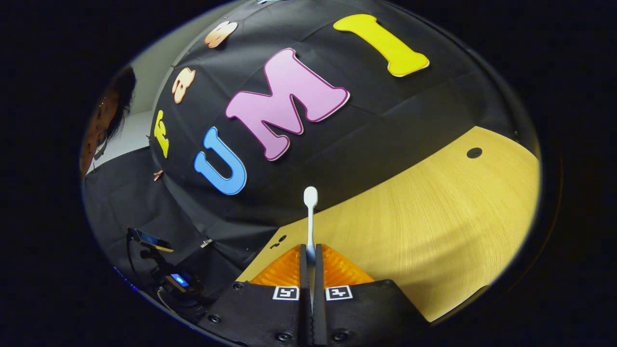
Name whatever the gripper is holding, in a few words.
A thin white stick-like object with a rounded end
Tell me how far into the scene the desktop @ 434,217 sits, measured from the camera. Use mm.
229 mm
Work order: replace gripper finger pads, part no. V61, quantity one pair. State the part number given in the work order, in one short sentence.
The part number is V61.
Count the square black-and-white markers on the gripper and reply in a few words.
Two markers
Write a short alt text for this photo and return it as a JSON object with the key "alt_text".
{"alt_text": "Fisheye view from a gripper facing colourful cut-out letters on black cloth beside a light wood surface"}
